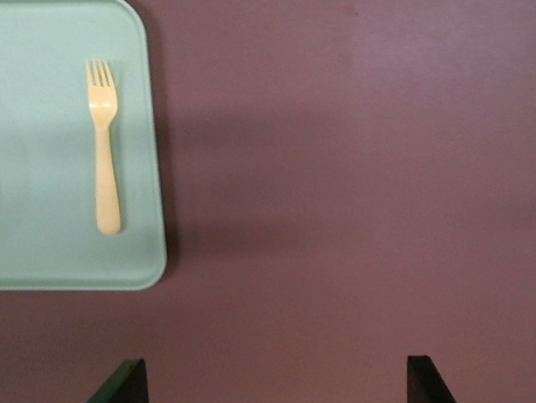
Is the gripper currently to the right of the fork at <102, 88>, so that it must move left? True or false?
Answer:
True
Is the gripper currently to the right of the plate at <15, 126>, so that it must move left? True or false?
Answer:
True
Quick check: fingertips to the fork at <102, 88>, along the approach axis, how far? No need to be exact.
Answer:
9 in
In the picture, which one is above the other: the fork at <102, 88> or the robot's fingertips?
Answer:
The fork at <102, 88>
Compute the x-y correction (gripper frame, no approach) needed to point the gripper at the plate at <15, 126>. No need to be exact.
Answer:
Left by 10 in; up by 4 in
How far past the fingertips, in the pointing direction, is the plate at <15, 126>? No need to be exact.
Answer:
10 in
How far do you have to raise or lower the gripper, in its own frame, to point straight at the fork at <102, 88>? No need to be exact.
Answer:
Up by 5 in
